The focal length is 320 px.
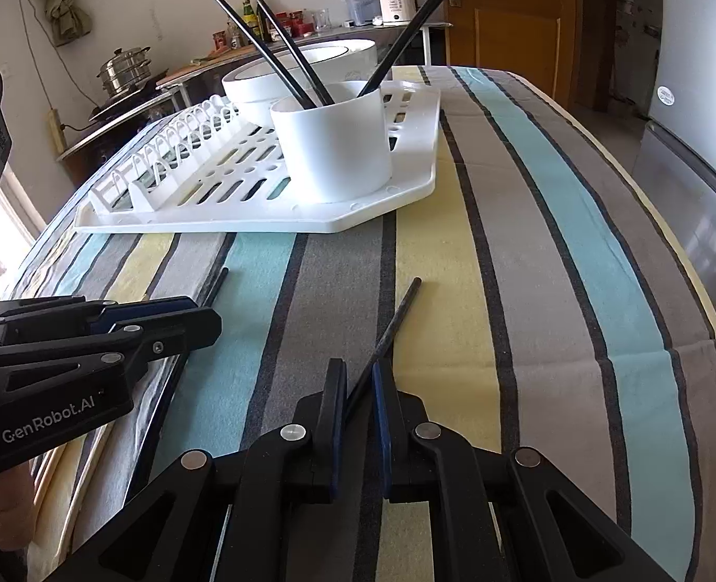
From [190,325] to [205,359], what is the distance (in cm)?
2.3

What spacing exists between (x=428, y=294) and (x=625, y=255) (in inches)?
5.32

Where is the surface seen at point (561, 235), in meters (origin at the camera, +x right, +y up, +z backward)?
(0.124, 0.034, -0.166)

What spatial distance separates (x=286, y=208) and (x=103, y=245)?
199 mm

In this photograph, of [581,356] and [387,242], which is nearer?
[581,356]

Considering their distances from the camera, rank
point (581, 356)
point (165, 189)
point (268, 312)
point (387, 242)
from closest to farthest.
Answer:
point (581, 356)
point (268, 312)
point (387, 242)
point (165, 189)

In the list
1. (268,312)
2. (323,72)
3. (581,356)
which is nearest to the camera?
(581,356)

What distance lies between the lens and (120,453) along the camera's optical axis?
11.2 centimetres

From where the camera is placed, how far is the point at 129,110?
946mm

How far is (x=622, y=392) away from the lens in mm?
103

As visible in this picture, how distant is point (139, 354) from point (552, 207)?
240mm

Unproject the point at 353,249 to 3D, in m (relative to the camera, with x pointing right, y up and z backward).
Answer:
(-0.003, 0.023, -0.177)

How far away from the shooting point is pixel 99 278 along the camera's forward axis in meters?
0.200

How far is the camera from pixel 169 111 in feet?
3.380

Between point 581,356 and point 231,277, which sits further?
point 231,277

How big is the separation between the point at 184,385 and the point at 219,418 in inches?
1.10

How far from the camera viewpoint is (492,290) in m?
0.149

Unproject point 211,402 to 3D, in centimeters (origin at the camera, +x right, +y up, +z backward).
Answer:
(-6.6, -5.0, -12.9)

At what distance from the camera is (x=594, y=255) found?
153 mm

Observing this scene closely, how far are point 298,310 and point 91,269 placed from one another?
0.214 m

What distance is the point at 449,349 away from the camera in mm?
133

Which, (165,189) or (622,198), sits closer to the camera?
(622,198)

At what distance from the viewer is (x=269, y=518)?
5.0cm
